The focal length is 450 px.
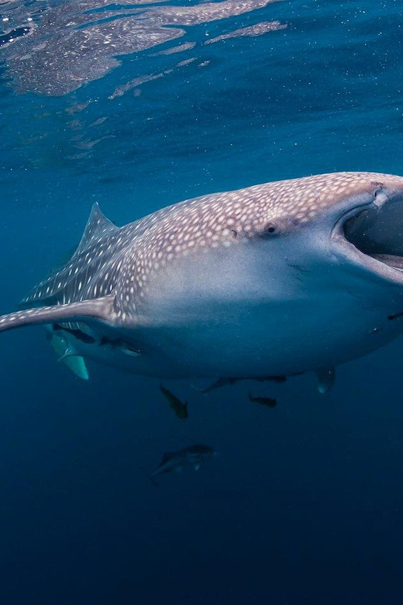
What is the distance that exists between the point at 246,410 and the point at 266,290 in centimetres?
813

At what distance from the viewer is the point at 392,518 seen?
296 inches

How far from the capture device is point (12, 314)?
4.29 meters

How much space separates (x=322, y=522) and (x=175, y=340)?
5.56 metres

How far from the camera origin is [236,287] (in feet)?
8.92

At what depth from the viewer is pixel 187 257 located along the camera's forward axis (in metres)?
3.03

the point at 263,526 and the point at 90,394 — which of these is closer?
the point at 263,526

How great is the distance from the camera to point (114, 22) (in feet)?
33.5

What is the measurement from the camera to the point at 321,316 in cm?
268

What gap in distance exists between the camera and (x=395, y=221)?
2.68 meters

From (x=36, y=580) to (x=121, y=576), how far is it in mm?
1685

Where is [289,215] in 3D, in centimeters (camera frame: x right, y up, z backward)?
(46, 45, -236)

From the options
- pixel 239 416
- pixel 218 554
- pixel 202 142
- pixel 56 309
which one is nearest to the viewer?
pixel 56 309

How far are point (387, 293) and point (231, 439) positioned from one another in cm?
781

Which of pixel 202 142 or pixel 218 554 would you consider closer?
pixel 218 554

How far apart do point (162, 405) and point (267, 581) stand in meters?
5.30

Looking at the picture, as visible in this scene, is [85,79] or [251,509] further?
[85,79]

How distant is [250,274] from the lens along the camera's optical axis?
2617 mm

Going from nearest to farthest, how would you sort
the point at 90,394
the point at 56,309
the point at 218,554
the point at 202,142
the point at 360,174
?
the point at 360,174 < the point at 56,309 < the point at 218,554 < the point at 90,394 < the point at 202,142

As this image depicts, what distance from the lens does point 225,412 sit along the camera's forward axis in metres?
10.3

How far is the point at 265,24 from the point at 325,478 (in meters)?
10.4

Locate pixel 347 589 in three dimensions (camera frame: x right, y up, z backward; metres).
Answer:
(2.03, -3.98, -6.31)

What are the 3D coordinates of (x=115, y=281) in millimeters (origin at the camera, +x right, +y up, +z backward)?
(-811, 193, -4254)
